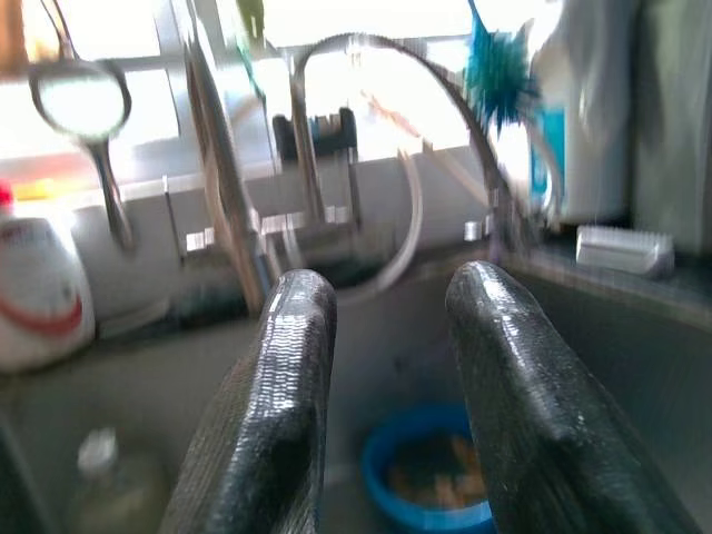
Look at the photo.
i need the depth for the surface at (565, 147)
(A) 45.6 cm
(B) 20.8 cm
(A) 45.6 cm
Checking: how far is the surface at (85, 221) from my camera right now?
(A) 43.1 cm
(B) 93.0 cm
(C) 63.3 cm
(A) 43.1 cm
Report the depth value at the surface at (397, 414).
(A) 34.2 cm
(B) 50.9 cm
(B) 50.9 cm
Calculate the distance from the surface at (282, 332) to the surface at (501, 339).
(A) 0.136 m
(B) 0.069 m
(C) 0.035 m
(C) 0.035 m
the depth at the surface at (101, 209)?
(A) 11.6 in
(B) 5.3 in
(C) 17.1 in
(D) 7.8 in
(C) 17.1 in
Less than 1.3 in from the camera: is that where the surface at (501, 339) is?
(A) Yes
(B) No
(B) No
